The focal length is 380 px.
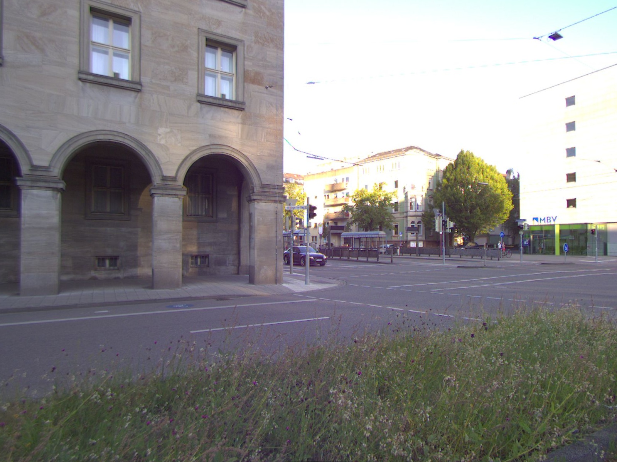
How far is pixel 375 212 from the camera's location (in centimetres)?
6034

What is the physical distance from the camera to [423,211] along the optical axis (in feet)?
189

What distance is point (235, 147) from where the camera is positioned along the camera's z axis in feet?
47.8

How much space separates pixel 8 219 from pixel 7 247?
38.6 inches

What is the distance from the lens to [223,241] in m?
17.7

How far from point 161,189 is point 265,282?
197 inches

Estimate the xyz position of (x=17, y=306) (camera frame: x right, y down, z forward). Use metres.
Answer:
(-7.41, 1.86, 9.93)

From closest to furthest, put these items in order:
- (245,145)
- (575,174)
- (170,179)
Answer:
1. (170,179)
2. (245,145)
3. (575,174)

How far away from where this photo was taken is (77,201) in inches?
593

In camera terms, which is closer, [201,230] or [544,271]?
[201,230]

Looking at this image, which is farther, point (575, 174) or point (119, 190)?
point (575, 174)

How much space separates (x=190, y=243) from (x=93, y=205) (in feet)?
13.1

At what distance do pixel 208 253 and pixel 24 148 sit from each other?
781 cm

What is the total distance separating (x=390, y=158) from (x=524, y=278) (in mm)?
51881

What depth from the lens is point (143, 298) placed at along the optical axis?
11277 mm

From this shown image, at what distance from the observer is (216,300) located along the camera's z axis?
11.2 metres

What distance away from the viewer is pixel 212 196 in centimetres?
1751

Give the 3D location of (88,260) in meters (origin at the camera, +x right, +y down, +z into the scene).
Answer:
(-8.61, 1.12, 15.20)

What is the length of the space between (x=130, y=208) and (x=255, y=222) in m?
5.39

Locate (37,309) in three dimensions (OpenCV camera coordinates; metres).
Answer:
(-6.81, 1.90, 9.78)

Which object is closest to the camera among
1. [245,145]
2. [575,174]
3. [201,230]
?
[245,145]

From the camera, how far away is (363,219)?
6057 cm

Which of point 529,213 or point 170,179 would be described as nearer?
point 170,179
